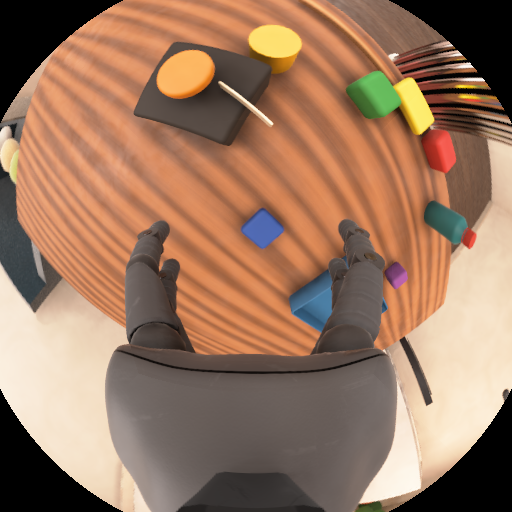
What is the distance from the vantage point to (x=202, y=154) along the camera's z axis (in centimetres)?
20.5

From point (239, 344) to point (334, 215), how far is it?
0.43 metres

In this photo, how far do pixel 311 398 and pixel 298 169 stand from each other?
0.824ft

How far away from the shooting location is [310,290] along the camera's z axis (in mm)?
316

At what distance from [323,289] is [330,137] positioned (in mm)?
250

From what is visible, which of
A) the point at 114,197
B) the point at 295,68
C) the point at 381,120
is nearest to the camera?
the point at 295,68

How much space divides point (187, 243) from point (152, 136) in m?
0.19

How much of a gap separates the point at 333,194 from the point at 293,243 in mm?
105

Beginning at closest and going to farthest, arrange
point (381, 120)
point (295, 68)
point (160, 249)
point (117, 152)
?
point (160, 249), point (295, 68), point (381, 120), point (117, 152)

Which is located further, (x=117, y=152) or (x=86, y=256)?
(x=86, y=256)

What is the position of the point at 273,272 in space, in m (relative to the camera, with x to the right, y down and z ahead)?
(0.032, 0.031, 0.320)

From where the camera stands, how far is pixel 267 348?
492 mm

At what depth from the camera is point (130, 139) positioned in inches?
6.97

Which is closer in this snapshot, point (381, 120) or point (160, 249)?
point (160, 249)

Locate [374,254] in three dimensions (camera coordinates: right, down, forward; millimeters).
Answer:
(61, -1, 76)

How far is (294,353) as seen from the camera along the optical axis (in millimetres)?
524

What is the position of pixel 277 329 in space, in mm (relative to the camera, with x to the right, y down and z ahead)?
(57, 194, 429)

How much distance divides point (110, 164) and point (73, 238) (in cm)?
25.2

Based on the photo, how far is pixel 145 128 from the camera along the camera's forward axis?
17.2 cm

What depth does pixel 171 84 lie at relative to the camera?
0.277ft

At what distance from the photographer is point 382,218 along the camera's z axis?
25.7cm

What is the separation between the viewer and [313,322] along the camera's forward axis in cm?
36.6

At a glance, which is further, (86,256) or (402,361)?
(402,361)
